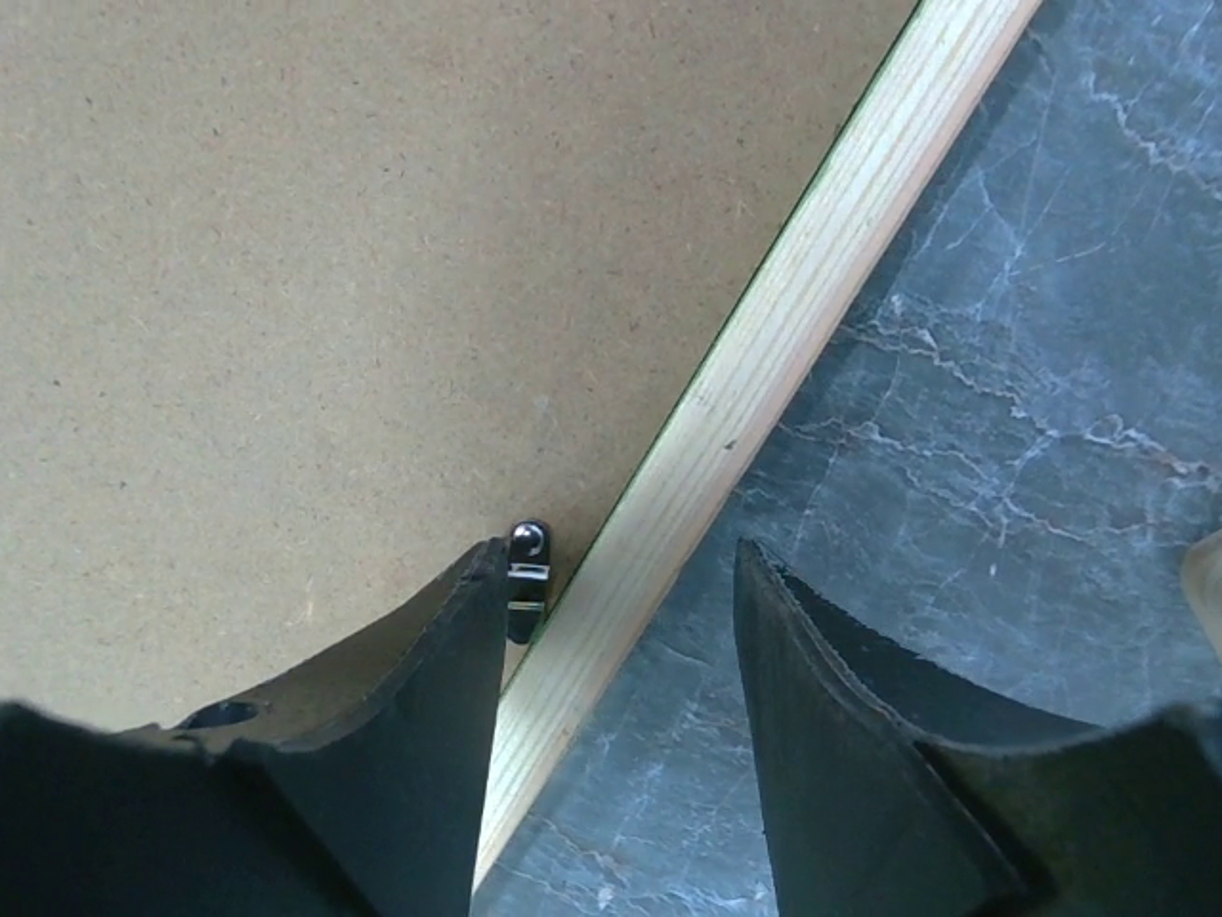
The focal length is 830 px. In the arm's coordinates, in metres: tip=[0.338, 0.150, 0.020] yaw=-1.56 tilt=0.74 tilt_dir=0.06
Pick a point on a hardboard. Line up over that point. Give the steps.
Hardboard: at (291, 266)
Going straight down, the gripper lands at: (621, 556)
Gap right in the image ≈ -0.059 m
Gap up in the image ≈ 0.052 m
Image right, in the arm's axes = (cos(yaw), sin(yaw)) = (cos(-1.56), sin(-1.56)) = (0.011, -1.000)
Image up, in the arm's axes = (-sin(yaw), cos(yaw)) = (1.000, 0.011)
Move = gap right · image right + gap up · image up = -0.059 · (0.011, -1.000) + 0.052 · (1.000, 0.011) = (0.051, 0.060) m
Target = tip + move = (0.338, 0.150) + (0.051, 0.060) = (0.389, 0.210) m
Distance to move = √(0.051² + 0.060²) = 0.079 m
Lined up to begin with (within 0.02 m)? 0.079 ≥ 0.02, so no
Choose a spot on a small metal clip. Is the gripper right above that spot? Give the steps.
Small metal clip: at (527, 539)
Going straight down, the gripper lands at: (621, 556)
Gap right in the image ≈ -0.018 m
Gap up in the image ≈ 0.002 m
Image right, in the arm's axes = (cos(yaw), sin(yaw)) = (cos(-1.56), sin(-1.56)) = (0.011, -1.000)
Image up, in the arm's axes = (-sin(yaw), cos(yaw)) = (1.000, 0.011)
Move = gap right · image right + gap up · image up = -0.018 · (0.011, -1.000) + 0.002 · (1.000, 0.011) = (0.002, 0.018) m
Target = tip + move = (0.338, 0.150) + (0.002, 0.018) = (0.340, 0.168) m
Distance to move = √(0.002² + 0.018²) = 0.018 m
Lined up (within 0.02 m)? 0.018 < 0.02, so yes
